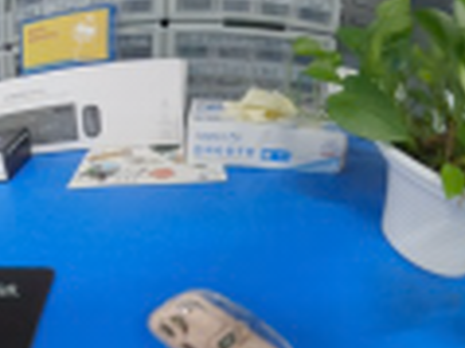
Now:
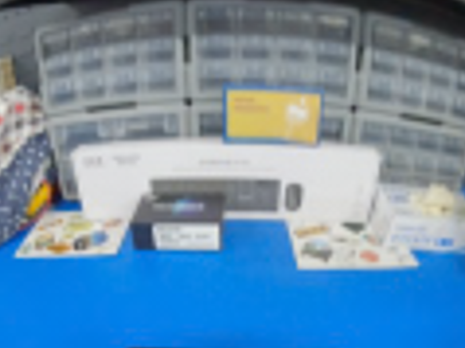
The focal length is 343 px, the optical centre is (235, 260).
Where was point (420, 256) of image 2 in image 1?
[236, 172]
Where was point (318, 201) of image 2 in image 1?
[117, 122]
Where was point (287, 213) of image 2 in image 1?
[88, 139]
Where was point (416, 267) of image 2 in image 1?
[226, 183]
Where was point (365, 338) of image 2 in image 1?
[95, 254]
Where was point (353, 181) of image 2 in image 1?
[155, 95]
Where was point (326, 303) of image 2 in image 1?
[73, 219]
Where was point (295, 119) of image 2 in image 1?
[83, 37]
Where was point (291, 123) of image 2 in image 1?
[79, 42]
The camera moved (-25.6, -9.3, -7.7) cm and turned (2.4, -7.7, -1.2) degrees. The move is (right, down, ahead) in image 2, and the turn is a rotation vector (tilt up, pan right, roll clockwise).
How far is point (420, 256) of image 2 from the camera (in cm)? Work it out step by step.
Same point in image 1: (236, 172)
Lens distortion: too large to triangulate
Depth by eye ~ 53.4 cm
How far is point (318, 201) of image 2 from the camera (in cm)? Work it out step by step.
Same point in image 1: (117, 122)
Lens distortion: too large to triangulate
Depth by eye ~ 58.5 cm
